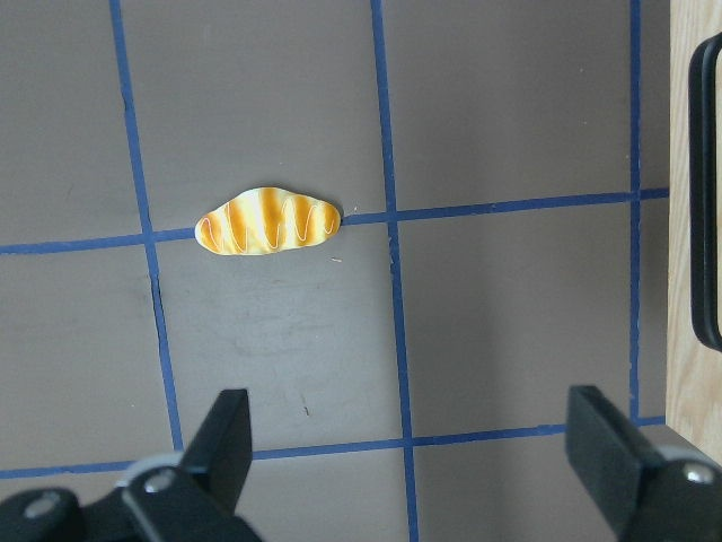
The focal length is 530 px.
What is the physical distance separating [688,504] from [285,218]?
1.401 ft

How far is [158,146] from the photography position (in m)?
0.496

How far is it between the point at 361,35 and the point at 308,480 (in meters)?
0.445

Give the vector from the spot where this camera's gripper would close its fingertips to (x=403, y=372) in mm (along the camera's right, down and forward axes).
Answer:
(22, 65, 376)

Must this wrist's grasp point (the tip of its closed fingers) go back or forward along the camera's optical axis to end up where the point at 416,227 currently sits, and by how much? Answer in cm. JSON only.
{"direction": "forward", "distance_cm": 35.2}

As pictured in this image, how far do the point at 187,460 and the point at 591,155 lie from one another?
486 millimetres

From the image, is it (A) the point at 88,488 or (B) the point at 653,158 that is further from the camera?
(A) the point at 88,488

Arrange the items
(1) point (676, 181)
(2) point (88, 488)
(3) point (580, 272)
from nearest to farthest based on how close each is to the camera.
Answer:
(1) point (676, 181) < (3) point (580, 272) < (2) point (88, 488)

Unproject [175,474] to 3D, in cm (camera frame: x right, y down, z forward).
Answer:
(-3.7, 3.9, 10.0)

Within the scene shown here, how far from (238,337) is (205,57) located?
0.267m

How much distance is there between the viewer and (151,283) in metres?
0.518

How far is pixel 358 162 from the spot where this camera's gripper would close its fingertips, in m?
0.369

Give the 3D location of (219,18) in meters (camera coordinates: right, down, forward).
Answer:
(-0.137, -0.227, 0.478)

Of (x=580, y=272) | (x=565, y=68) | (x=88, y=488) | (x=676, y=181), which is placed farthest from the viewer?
(x=88, y=488)

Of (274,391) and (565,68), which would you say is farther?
(274,391)

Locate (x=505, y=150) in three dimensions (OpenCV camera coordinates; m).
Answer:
(0.128, -0.112, 0.500)

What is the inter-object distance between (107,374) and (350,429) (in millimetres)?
252

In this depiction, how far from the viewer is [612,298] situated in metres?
0.525

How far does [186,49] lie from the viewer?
482 mm

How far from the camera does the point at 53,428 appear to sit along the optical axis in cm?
54.2

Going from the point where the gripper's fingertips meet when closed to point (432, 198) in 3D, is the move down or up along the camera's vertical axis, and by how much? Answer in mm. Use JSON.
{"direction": "up", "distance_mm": 107}

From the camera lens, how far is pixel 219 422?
0.121 metres

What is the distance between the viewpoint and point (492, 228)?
0.512 m

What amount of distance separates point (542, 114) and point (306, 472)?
42.8 cm

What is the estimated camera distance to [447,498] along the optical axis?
559mm

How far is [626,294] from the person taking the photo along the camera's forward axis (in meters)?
0.524
